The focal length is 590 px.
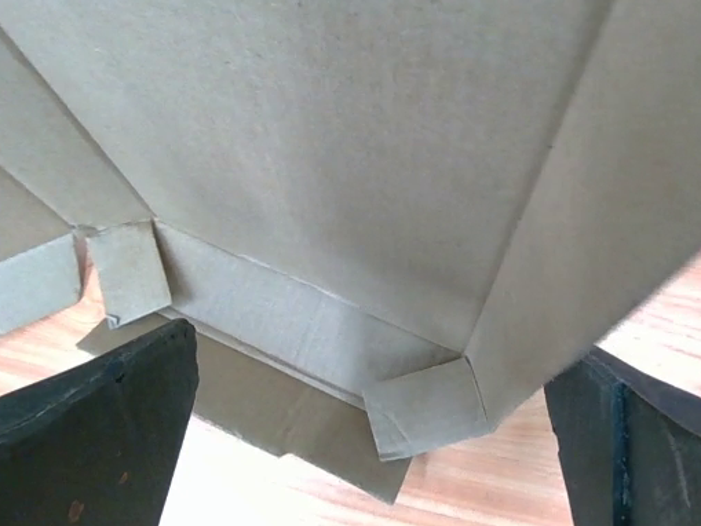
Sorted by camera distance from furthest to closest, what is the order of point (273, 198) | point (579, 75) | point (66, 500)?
1. point (273, 198)
2. point (66, 500)
3. point (579, 75)

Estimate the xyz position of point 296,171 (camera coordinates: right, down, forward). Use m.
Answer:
(-0.012, -0.020, 0.132)

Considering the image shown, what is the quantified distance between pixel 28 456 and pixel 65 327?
0.177m

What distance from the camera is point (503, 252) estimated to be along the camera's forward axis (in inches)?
4.71

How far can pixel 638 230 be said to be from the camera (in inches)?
2.76

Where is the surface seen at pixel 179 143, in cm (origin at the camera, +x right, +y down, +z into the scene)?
(-4.3, -3.0, 15.2)

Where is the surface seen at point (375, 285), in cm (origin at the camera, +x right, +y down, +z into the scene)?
(0.8, 0.7, 17.8)

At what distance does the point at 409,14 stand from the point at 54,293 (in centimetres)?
21.7

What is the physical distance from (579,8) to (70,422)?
0.091 m

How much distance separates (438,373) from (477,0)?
14.0 cm

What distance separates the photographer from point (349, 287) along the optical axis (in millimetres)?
192

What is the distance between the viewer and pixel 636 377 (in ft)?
0.327

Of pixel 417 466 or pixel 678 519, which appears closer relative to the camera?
pixel 678 519

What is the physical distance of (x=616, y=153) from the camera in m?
0.068

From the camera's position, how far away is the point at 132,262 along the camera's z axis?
8.76 inches

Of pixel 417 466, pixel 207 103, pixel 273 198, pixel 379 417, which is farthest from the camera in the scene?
pixel 417 466

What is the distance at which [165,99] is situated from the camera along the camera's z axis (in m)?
0.133

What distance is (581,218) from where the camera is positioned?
0.270 feet

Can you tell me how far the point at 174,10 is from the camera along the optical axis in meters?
0.102

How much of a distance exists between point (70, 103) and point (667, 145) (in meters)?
0.151

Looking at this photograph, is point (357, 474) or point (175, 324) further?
point (357, 474)

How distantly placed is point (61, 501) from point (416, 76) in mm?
82

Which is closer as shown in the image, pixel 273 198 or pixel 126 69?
pixel 126 69
